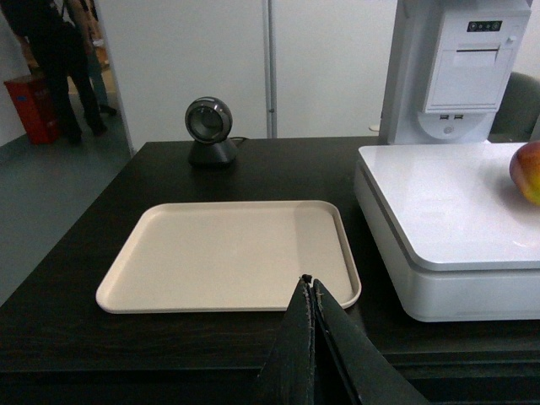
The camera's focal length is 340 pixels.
Is the round scanner at (209, 129) nearer to the point the photo was taken from than the beige tray at (135, 278)? Return a boolean. False
Distance between pixel (171, 305) and the round scanner at (209, 129) please
(in inches) Leave out the unit. 16
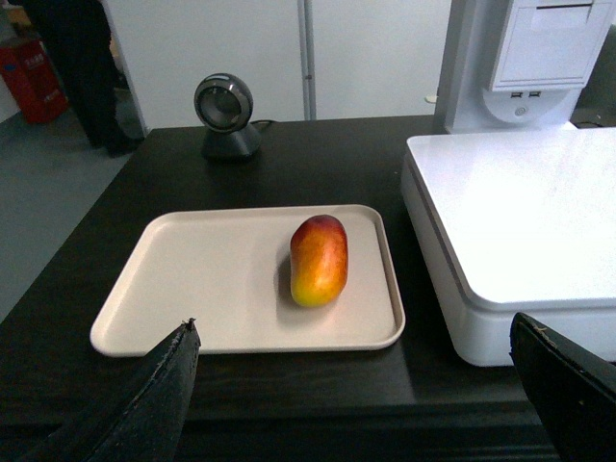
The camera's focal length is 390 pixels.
Is the round grey scanner at (228, 115) nearer to the point the photo was taken from than the dark red mango at (318, 261)? Return a boolean. False
Distance between the beige flat tray at (213, 279) and the dark red mango at (318, 261) please
(in inches) Leave out the unit. 5
